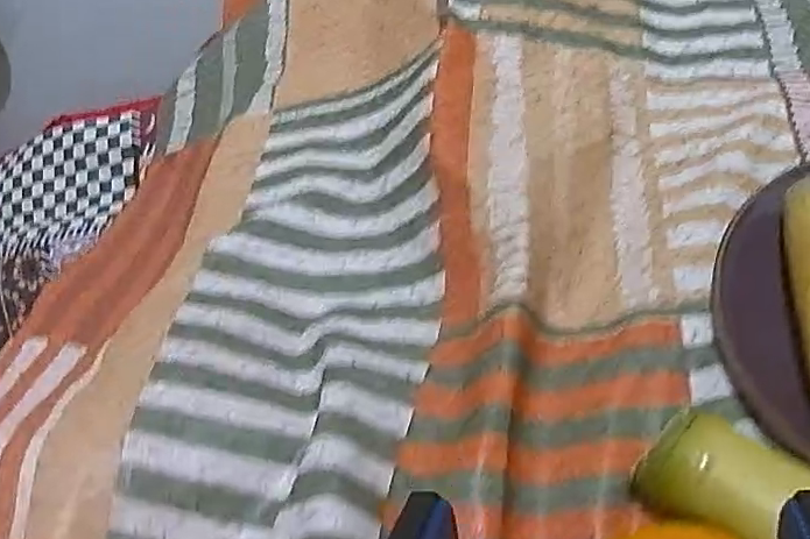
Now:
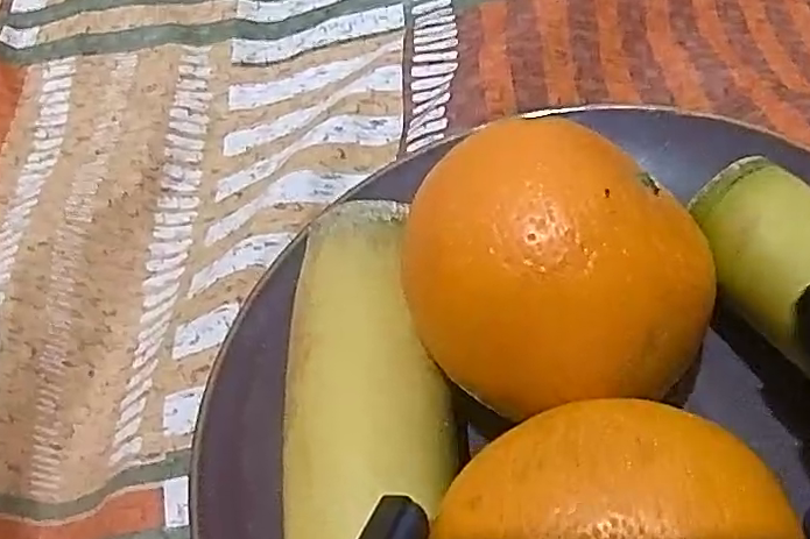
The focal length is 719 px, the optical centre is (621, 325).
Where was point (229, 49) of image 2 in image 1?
[641, 65]
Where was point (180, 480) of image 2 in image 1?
[696, 317]
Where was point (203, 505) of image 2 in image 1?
[728, 334]
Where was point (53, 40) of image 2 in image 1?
[497, 20]
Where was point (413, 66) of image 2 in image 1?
[790, 105]
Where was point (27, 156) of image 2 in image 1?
[494, 98]
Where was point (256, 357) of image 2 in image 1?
[746, 254]
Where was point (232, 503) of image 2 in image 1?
[746, 324]
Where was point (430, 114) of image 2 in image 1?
out of view
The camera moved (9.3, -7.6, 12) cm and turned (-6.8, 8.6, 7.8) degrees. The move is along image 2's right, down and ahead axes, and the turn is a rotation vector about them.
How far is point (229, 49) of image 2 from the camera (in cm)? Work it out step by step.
In image 1: (641, 65)
Lens distortion: too large to triangulate
Depth ~ 24.7 cm
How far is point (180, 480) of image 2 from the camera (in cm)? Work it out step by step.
In image 1: (696, 317)
Lens distortion: too large to triangulate
Depth ~ 15.1 cm
